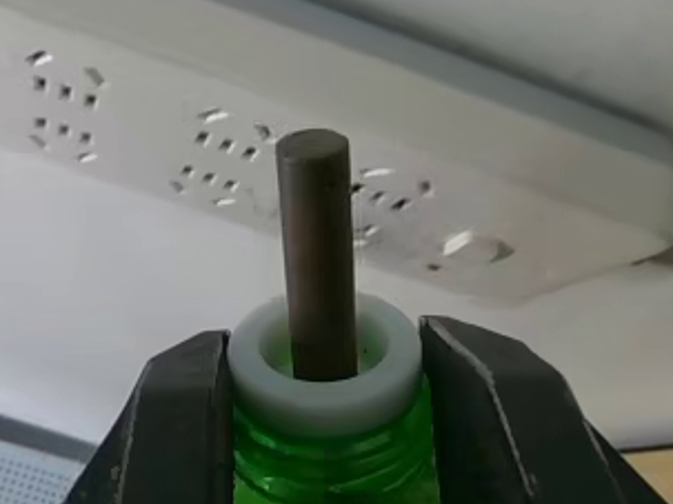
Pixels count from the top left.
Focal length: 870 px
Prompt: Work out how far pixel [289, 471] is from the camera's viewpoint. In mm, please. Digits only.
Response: 89

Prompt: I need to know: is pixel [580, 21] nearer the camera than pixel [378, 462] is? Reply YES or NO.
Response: NO

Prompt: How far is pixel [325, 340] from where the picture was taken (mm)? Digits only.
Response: 92

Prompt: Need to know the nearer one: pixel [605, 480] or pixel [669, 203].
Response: pixel [605, 480]

